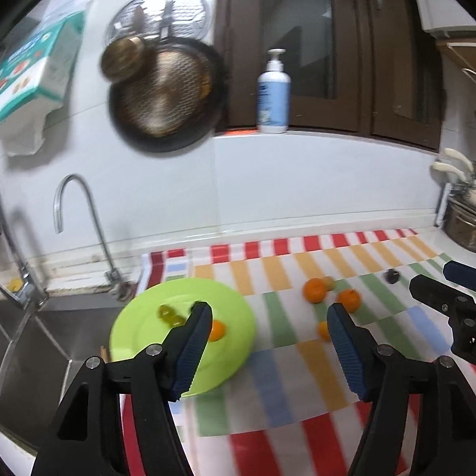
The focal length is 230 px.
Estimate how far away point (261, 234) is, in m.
0.490
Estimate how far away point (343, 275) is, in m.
0.424
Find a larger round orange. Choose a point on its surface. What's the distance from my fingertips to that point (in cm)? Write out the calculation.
Where the fingertips would meet: at (268, 307), depth ~ 13.1 cm
Larger round orange: at (313, 290), depth ~ 34.8 cm
Ahead = object depth - fingertip depth = 34.8 - 13.1 = 21.7 cm
Right of the fingertips ~ 7.0 cm
Down from the fingertips ~ 3.1 cm
Total distance = sqrt(ahead**2 + right**2 + down**2) = sqrt(21.7**2 + 7.0**2 + 3.1**2) = 23.0 cm
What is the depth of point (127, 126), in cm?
28.6
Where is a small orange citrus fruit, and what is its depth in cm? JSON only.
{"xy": [220, 326], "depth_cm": 28.7}
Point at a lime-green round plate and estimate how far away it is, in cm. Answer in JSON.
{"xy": [138, 326], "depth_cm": 29.1}
